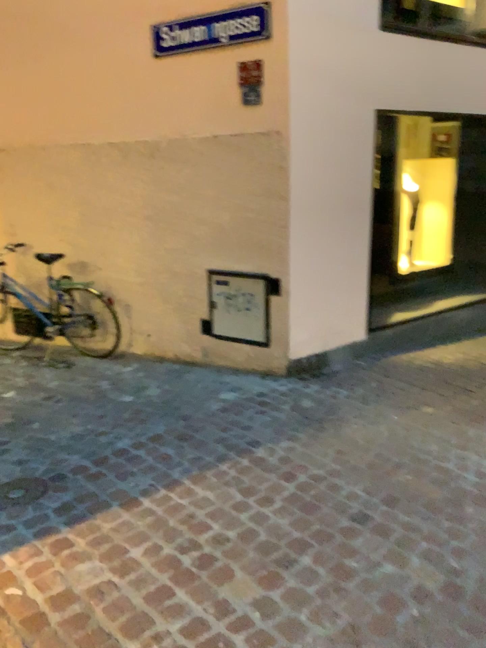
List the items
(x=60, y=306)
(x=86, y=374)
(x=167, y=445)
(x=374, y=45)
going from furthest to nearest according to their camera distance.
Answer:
(x=60, y=306)
(x=86, y=374)
(x=374, y=45)
(x=167, y=445)

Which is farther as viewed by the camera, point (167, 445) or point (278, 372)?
point (278, 372)

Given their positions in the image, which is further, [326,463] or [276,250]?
[276,250]

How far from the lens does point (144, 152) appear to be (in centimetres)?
413

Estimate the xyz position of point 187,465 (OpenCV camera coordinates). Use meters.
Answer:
(-0.27, 0.75, 2.72)

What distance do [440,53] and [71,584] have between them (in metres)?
4.20

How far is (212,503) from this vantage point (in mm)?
2387

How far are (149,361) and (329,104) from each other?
242cm

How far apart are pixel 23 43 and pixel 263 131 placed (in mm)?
2447

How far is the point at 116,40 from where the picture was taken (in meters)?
4.02

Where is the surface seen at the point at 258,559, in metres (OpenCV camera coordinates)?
(0.06, 0.90, 2.02)

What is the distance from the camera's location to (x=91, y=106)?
4.30 m

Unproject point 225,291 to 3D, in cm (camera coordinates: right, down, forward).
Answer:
(-12, -19, 404)

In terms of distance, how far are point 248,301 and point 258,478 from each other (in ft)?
5.34

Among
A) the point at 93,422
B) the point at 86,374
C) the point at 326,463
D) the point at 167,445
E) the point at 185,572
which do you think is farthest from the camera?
the point at 86,374

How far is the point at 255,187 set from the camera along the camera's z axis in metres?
3.70

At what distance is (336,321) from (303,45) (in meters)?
1.89

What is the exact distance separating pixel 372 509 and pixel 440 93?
3.28 meters

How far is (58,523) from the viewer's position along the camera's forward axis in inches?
88.7

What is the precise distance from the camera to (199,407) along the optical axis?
11.3 ft

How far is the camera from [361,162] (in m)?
3.89

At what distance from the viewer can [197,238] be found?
160 inches

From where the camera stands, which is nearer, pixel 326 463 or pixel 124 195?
pixel 326 463
